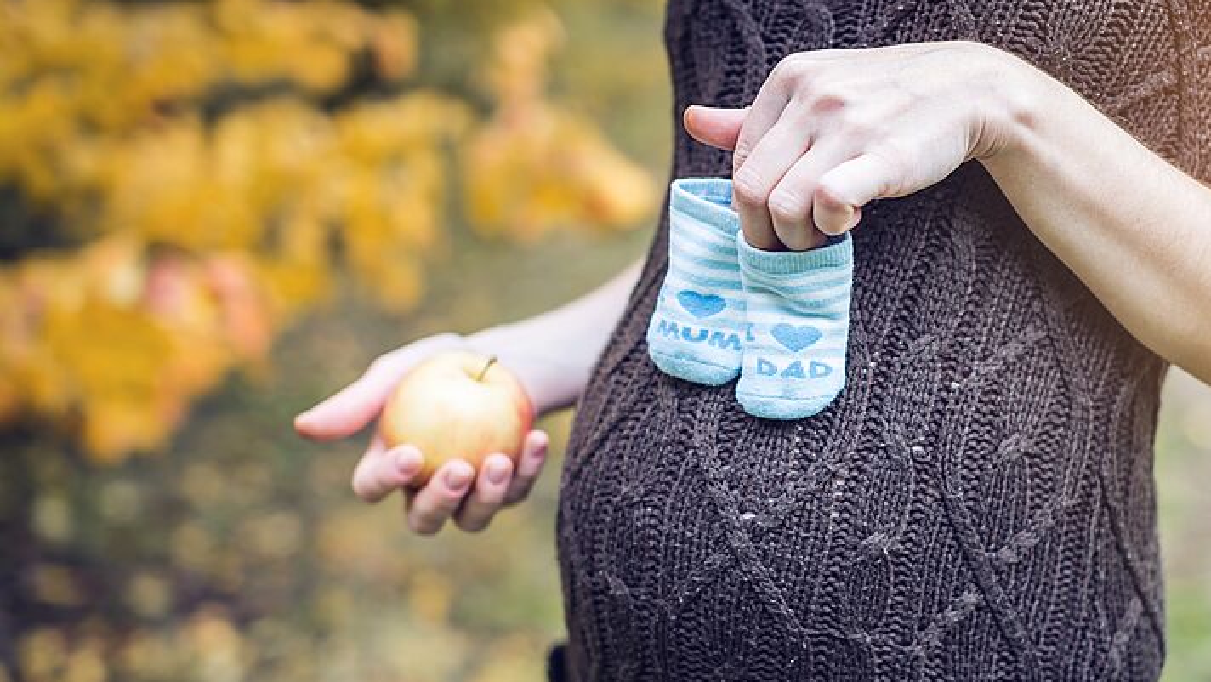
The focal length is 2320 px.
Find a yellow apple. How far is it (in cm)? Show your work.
Position in the image: (458, 412)
Endpoints: (380, 419), (533, 405)
Size in pixels = √((533 - 380)² + (419 - 405)²) = 154 px
Real size ≈ 7.6 cm
Distance from the camera = focal length · real size / size in pixels = 2320 · 7.6 / 154 = 114.5 cm
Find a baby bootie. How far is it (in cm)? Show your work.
Position in the image: (699, 286)
Endpoints: (698, 381), (704, 177)
Size in pixels = √((704 - 698)² + (381 - 177)²) = 204 px
Real size ≈ 9.0 cm
Distance from the camera = focal length · real size / size in pixels = 2320 · 9.0 / 204 = 102.4 cm
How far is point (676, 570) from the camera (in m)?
1.030
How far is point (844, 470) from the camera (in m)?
1.008
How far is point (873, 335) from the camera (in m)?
1.014
